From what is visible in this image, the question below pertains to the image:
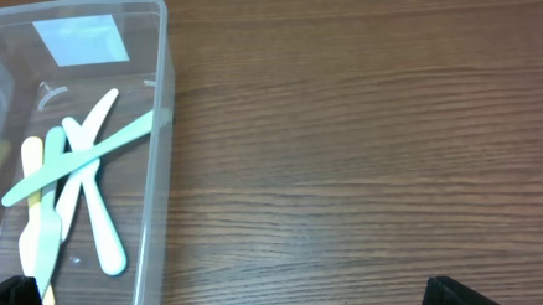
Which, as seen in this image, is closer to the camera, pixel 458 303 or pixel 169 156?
pixel 458 303

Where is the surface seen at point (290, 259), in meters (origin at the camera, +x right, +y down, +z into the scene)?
(0.015, 0.091, 0.344)

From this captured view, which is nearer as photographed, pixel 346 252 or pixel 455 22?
pixel 346 252

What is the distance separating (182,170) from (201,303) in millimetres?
124

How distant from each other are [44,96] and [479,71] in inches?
18.41

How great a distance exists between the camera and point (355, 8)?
484mm

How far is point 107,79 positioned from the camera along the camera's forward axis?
432 mm

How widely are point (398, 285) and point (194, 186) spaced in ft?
0.637

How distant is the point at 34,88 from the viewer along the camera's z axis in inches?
16.92

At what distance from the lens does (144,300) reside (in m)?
0.241

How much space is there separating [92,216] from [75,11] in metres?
0.194

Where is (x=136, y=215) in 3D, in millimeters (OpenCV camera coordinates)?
(-125, 58, 361)

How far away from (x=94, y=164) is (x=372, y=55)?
31.1 centimetres

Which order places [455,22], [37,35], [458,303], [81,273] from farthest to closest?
[455,22] → [37,35] → [81,273] → [458,303]

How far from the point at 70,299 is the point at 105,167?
0.124 m

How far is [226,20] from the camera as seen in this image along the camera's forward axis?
1.570 ft

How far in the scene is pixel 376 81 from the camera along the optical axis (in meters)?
0.433

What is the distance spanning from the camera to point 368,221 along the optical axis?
14.19 inches

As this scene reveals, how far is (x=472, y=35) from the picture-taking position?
0.461 metres

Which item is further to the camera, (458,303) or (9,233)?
(9,233)

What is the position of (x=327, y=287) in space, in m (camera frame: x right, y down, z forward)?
(0.045, 0.109, 0.334)

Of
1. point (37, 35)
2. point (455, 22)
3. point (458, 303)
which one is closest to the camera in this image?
point (458, 303)

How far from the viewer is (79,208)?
1.177 feet
